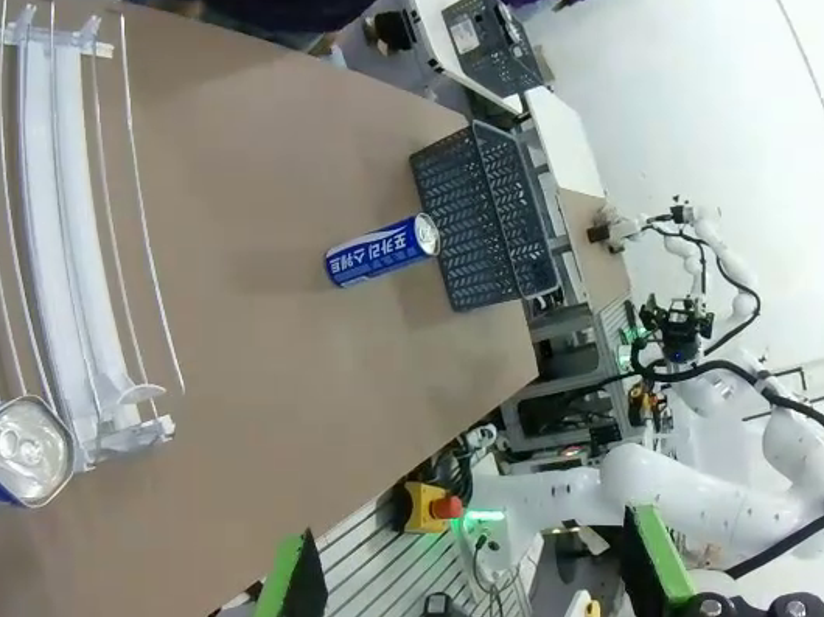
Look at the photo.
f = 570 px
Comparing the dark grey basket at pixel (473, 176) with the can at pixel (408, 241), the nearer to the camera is the can.
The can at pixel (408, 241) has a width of 4.8 cm.
